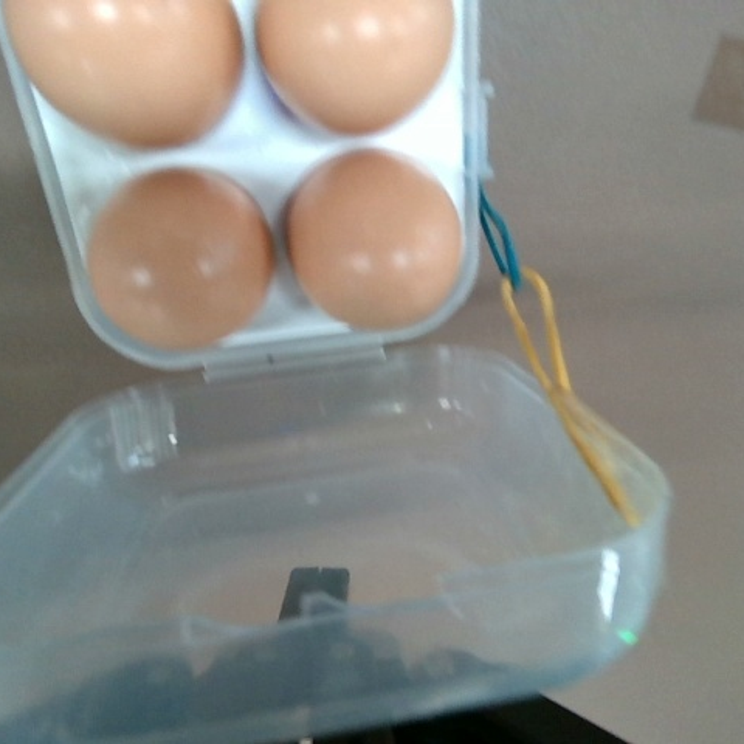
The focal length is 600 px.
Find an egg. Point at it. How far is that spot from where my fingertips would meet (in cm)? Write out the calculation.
Where the fingertips would meet: at (320, 606), depth ≈ 16.4 cm
Egg: at (144, 73), depth ≈ 11.4 cm
Forward = object depth − fingertip depth = 11.4 − 16.4 = -5.0 cm
Right of the fingertips ≈ -3.1 cm
Down from the fingertips ≈ -12.1 cm
Straight-line distance = √(forward² + right² + down²) = √((-5.0)² + (-3.1)² + (-12.1)²) = 13.5 cm
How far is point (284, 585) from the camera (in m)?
0.238
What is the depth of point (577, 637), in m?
0.155
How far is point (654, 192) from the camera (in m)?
0.196
